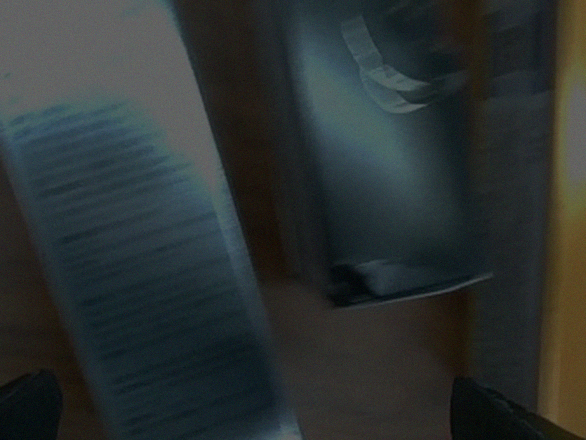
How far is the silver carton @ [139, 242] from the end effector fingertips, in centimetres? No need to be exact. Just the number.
4
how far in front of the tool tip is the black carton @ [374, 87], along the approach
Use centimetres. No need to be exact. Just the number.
5
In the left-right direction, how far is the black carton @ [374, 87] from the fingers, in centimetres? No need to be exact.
right 3
